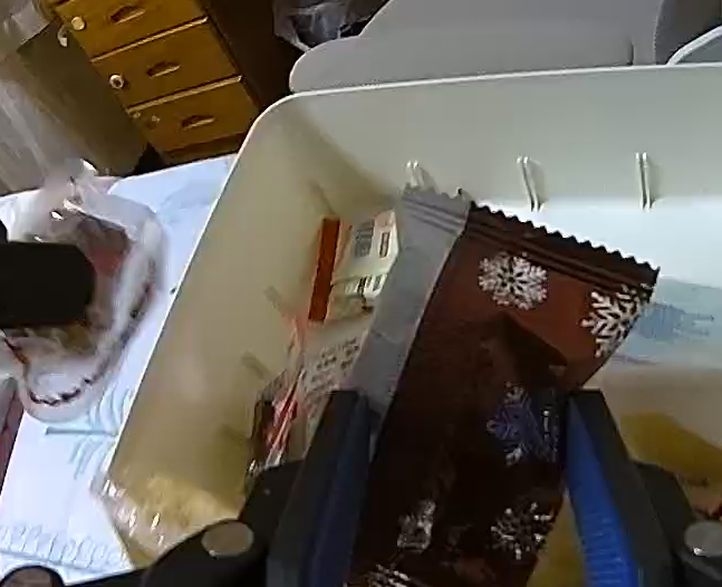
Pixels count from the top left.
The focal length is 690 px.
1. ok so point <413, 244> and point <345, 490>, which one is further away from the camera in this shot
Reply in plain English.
Seen from the camera, of point <413, 244> and point <345, 490> the further one is point <413, 244>.
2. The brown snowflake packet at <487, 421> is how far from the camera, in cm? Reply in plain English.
The brown snowflake packet at <487, 421> lies at roughly 12.4 centimetres from the camera.
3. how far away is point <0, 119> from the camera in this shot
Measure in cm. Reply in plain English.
The camera sees point <0, 119> at a depth of 135.9 centimetres.
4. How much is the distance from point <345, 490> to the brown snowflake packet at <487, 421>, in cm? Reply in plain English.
Straight-line distance, point <345, 490> to the brown snowflake packet at <487, 421>: 3.5 centimetres.
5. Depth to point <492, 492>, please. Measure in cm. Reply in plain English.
From where the picture was taken, point <492, 492> is about 12.3 centimetres away.
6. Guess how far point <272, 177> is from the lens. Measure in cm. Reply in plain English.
The camera is separated from point <272, 177> by 34.8 centimetres.
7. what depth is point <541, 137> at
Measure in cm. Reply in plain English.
Along the camera's viewing axis, point <541, 137> is 31.7 centimetres out.
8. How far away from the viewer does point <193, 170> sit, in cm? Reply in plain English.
Measured from the camera, point <193, 170> is 49.0 centimetres away.
